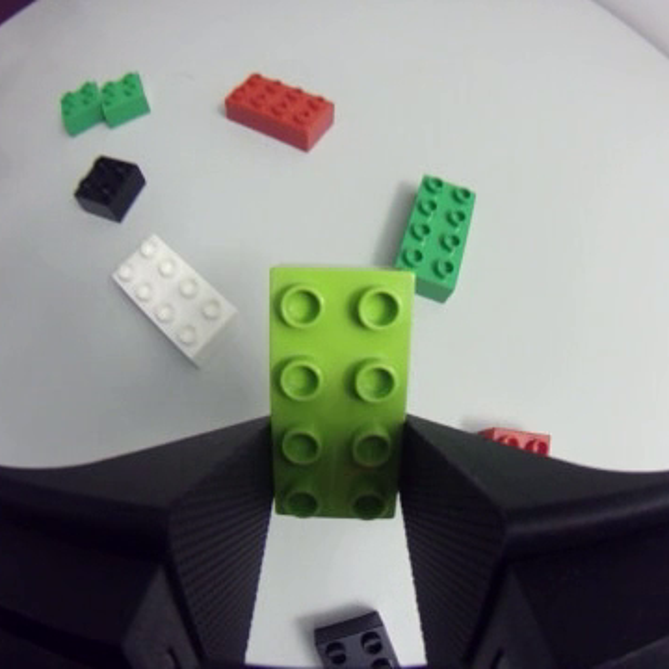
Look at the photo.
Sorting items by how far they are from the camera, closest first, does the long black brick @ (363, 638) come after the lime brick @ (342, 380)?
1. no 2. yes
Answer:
2
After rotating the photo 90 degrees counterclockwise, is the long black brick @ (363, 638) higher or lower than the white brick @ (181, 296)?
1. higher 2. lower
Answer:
1
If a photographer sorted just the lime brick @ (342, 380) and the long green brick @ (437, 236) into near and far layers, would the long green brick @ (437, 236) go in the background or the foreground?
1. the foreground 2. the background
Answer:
2
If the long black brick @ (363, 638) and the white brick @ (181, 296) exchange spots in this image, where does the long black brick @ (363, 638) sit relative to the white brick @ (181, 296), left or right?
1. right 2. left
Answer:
2
